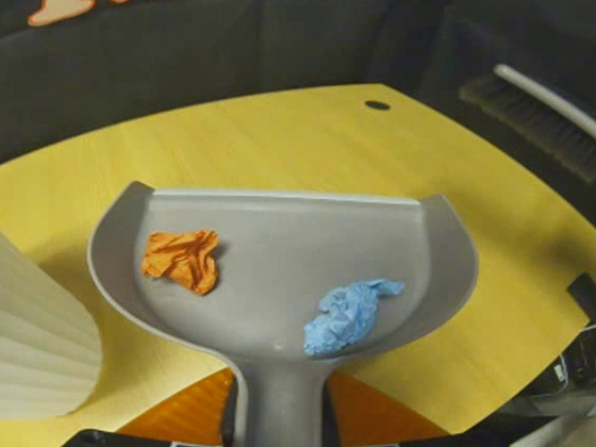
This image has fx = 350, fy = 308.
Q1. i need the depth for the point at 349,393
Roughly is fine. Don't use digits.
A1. Eleven centimetres.

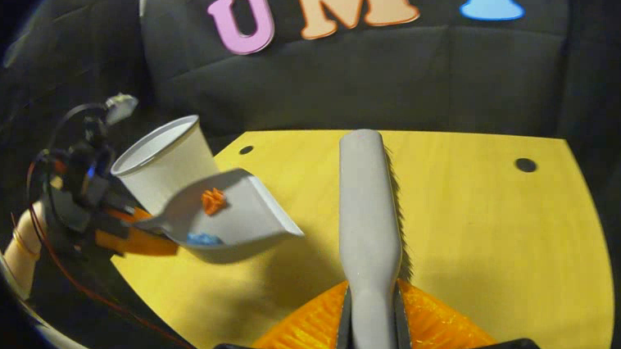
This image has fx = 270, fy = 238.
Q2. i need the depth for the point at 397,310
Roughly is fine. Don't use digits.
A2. Ten centimetres.

